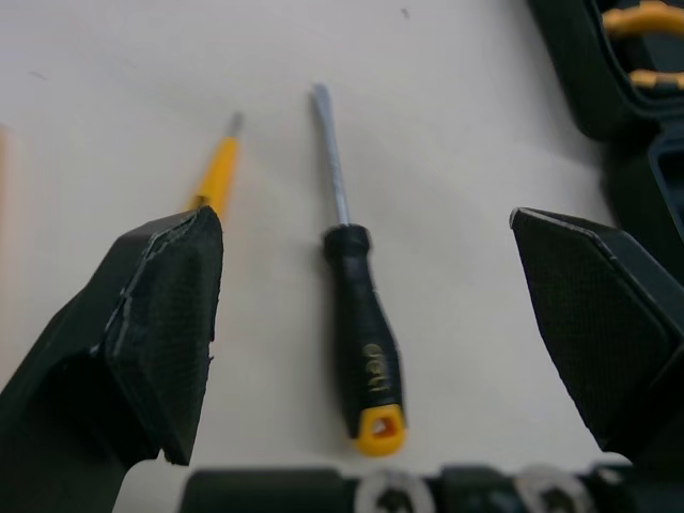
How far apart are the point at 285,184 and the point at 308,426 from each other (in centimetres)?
10.3

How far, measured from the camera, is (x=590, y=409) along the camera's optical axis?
7.0 cm

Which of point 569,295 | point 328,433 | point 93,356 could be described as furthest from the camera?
point 328,433

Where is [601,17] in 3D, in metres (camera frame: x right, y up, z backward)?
(0.137, 0.126, -0.220)

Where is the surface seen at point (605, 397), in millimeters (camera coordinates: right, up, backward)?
(42, -23, -66)

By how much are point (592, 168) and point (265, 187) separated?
15.9 cm

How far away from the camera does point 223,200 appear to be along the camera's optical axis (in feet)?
0.598

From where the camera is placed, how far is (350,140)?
0.202 m

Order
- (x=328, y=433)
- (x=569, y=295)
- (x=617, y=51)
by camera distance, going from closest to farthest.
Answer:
(x=569, y=295)
(x=328, y=433)
(x=617, y=51)

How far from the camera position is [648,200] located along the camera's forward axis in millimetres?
193

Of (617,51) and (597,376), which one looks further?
(617,51)

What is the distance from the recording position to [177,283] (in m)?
0.068

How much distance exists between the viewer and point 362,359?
161 mm

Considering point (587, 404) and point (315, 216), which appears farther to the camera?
point (315, 216)

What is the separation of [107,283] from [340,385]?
0.118 m

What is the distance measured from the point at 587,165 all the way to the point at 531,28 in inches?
3.45

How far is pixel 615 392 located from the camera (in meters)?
0.064

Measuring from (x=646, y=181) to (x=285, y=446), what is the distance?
0.198 meters

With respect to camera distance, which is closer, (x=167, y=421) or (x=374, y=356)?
(x=167, y=421)

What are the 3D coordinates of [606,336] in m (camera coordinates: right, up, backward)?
(0.042, -0.013, -0.065)

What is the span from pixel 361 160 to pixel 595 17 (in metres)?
0.150

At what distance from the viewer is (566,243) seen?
75 millimetres

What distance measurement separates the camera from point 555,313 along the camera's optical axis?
0.080 metres
